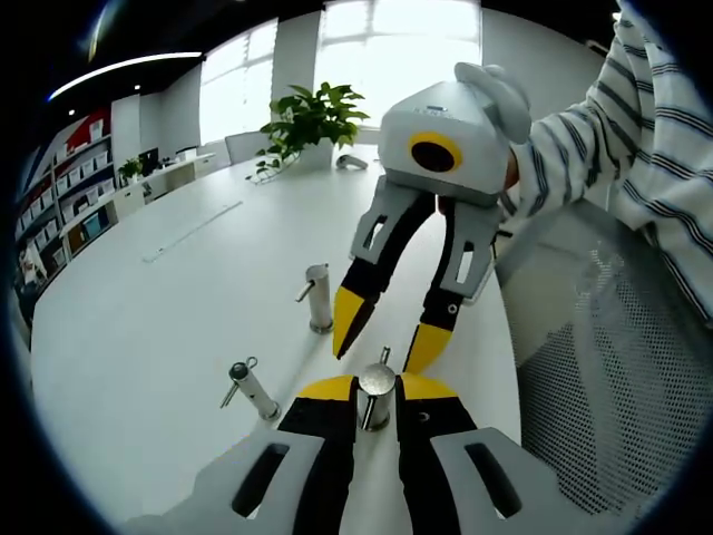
camera distance difference the point at (256, 191) vs the point at (413, 247): 0.24 m
estimated depth of the point at (329, 206): 0.49 m
nearer the camera, the point at (279, 86) or the point at (199, 253): the point at (199, 253)
the point at (197, 147)-the point at (450, 330) closer to camera: the point at (450, 330)
real distance the point at (329, 206) to the point at (256, 191): 0.28 m
